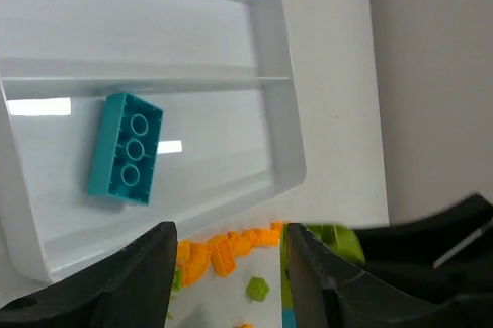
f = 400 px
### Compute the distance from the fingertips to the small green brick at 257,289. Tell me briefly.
About 0.225 m.

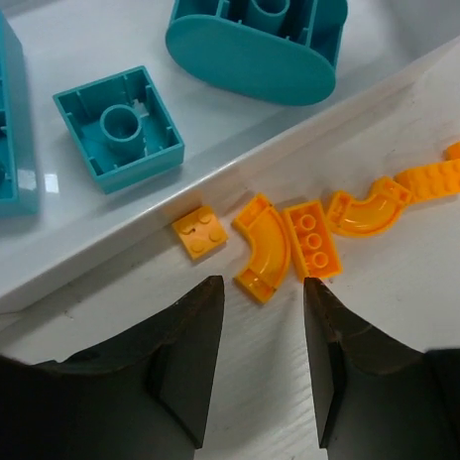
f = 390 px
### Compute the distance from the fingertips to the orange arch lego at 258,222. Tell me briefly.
About 0.026 m.

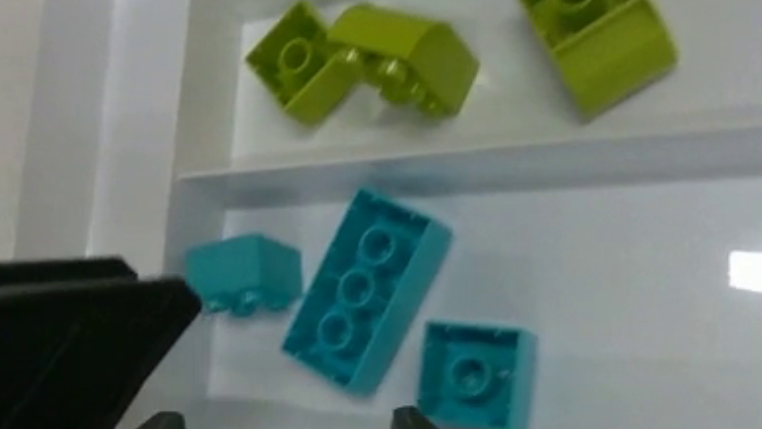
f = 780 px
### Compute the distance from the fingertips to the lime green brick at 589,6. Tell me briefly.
About 0.167 m.

